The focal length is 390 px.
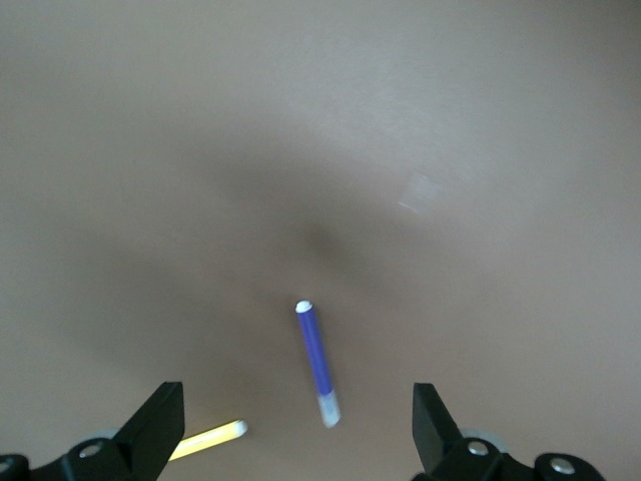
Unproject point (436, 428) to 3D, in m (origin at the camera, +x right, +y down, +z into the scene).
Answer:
(0.034, 0.055, 0.116)

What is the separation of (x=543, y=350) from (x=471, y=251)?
0.123m

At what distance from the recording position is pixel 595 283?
0.342m

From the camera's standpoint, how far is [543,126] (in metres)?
0.312

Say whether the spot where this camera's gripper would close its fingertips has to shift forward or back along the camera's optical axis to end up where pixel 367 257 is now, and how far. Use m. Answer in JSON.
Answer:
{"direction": "forward", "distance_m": 0.188}

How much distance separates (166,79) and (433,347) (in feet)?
1.111

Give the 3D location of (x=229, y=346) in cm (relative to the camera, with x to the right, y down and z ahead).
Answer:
(-9.4, 10.1, 38.8)

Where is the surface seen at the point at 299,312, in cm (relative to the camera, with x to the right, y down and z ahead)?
(-2.2, 6.3, 36.4)

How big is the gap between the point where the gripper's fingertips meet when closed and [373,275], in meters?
0.203

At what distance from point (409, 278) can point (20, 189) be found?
14.67 inches

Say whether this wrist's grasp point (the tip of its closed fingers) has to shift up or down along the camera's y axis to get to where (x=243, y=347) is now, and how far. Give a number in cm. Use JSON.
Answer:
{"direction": "down", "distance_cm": 4.0}

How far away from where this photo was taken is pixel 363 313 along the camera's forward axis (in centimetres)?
36.7

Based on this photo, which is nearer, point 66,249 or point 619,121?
point 619,121

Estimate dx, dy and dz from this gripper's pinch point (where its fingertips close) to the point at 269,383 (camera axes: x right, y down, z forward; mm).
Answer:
(-45, 79, 232)

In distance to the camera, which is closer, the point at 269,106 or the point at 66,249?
the point at 269,106

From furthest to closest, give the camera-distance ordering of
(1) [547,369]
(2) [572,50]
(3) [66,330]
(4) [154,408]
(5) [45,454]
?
(5) [45,454] > (3) [66,330] > (1) [547,369] > (2) [572,50] > (4) [154,408]

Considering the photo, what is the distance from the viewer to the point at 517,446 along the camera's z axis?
39.3 centimetres

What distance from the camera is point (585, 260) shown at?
13.29 inches

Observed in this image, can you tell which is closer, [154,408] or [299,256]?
[154,408]

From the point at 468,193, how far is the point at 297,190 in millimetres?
146

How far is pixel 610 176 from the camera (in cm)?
31.8

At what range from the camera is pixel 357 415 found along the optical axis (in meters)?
0.398

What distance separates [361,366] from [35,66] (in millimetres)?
397

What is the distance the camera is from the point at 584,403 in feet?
1.228

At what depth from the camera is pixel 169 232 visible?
36.1 centimetres

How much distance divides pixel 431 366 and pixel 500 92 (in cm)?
25.2

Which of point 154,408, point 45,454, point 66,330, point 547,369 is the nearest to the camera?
point 154,408
